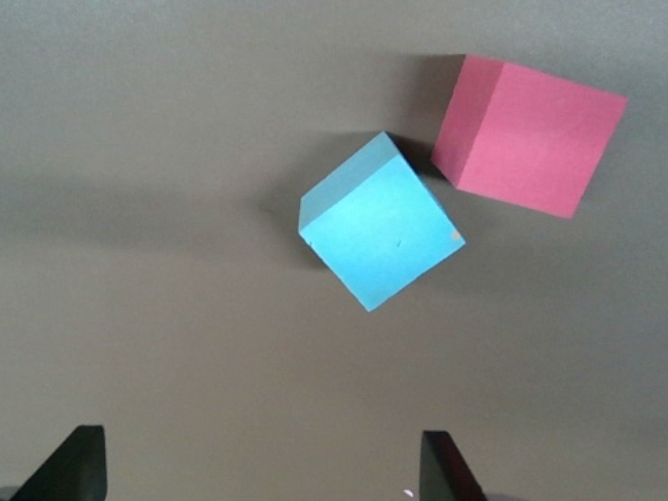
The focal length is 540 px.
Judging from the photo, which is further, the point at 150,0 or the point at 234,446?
the point at 234,446

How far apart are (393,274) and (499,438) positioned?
0.643ft

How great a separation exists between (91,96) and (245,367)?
19.8cm

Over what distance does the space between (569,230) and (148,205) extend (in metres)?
0.255

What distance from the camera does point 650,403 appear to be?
0.388 metres

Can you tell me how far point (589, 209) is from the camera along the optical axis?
0.329 metres

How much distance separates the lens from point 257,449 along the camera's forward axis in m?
0.395

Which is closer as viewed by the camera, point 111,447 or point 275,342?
point 275,342

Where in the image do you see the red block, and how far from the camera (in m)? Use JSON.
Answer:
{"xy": [529, 137], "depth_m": 0.250}

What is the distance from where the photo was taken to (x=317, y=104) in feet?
0.980

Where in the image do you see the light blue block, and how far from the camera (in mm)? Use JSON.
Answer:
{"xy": [383, 224], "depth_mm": 266}

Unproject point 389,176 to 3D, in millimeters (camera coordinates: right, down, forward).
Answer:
(26, -35, 257)

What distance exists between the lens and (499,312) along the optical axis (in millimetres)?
355

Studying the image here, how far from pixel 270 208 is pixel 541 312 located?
0.188 metres

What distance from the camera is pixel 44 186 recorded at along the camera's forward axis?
31.0 centimetres

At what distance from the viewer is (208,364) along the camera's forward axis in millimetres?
364

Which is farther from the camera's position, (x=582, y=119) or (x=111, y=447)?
(x=111, y=447)

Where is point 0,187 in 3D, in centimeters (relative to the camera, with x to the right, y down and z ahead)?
(-20.1, -3.8, 30.9)

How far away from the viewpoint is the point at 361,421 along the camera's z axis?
1.273 ft
